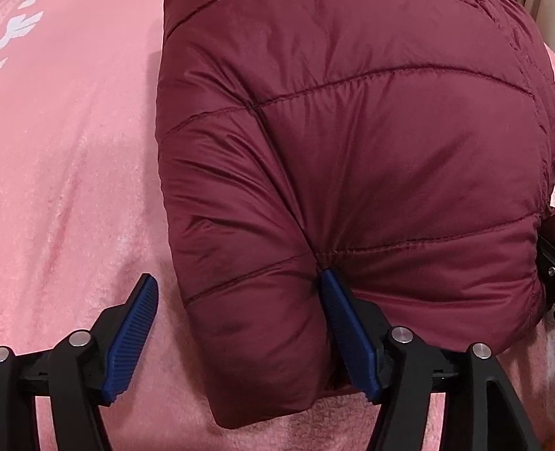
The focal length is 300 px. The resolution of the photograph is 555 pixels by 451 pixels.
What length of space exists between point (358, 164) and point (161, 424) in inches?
4.87

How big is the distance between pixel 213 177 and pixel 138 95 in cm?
14.5

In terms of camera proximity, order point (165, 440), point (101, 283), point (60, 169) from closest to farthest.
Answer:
point (165, 440) < point (101, 283) < point (60, 169)

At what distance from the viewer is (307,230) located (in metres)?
0.11

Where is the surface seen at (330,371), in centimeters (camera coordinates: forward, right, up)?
(10.0, 2.1, -5.4)

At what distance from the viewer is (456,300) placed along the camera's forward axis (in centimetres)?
9.6

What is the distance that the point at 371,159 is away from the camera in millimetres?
94

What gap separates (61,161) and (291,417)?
7.86 inches

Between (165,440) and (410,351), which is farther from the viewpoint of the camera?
(165,440)

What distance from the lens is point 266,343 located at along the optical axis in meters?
0.09

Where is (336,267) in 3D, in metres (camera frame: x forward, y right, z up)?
(0.110, 0.022, -0.016)

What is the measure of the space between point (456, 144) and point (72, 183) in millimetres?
198

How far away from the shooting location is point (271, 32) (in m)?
0.09

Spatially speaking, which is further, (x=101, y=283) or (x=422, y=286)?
(x=101, y=283)

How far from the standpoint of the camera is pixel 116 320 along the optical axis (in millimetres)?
80

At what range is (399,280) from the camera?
4.01 inches

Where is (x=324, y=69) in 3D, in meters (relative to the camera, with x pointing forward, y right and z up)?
(0.092, 0.018, 0.053)

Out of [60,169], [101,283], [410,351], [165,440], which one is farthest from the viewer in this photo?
[60,169]

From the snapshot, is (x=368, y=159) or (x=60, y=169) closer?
(x=368, y=159)

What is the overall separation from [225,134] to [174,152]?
0.02m

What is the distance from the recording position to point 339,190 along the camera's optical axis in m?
0.10

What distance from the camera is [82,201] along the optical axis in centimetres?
14.5

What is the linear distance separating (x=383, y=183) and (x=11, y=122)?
11.61 inches
